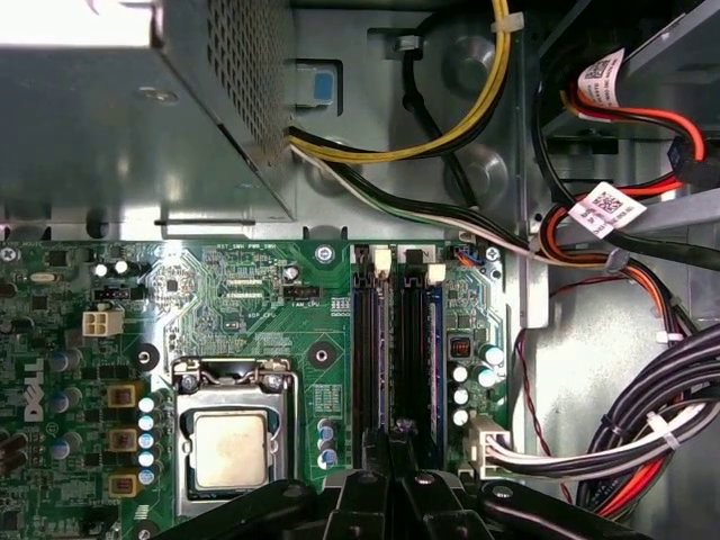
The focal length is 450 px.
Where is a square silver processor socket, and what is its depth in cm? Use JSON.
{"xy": [231, 438], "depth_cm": 18.4}
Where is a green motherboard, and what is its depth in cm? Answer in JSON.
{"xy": [153, 354], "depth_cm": 18.9}
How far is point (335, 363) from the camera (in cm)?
19.3
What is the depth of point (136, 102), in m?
0.066
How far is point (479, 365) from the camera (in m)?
0.190
